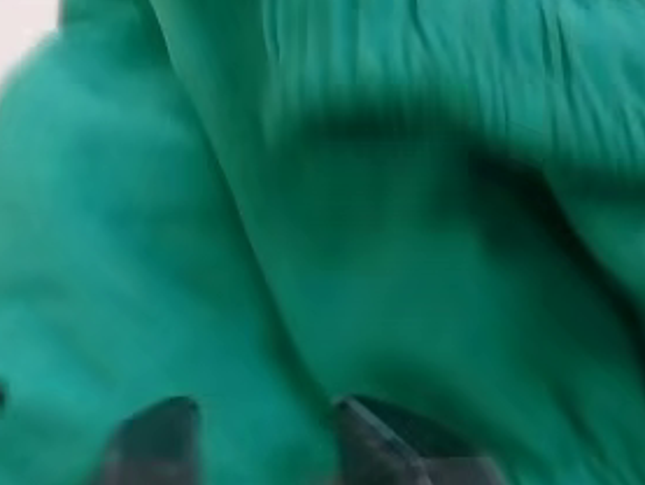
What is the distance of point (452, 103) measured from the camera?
9.5 cm

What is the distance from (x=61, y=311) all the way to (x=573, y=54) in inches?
2.65

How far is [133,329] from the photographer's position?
0.115 metres

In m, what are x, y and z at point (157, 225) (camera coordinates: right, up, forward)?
(-0.023, 0.002, 0.125)

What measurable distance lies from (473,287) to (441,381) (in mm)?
11

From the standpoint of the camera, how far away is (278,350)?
0.113 m

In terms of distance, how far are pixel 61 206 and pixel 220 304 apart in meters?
0.029

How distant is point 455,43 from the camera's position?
3.78 inches

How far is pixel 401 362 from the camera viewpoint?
4.03 inches

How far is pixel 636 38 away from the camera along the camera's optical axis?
0.102m

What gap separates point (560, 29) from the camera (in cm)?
10.0

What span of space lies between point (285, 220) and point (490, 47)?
1.17 inches

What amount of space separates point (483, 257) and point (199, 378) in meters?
0.036

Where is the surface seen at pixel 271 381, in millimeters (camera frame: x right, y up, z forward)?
(-6, -17, 110)

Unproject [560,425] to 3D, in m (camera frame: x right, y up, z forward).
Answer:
(0.025, -0.020, 0.101)

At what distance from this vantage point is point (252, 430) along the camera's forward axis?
10.4 cm

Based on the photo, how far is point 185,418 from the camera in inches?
3.26
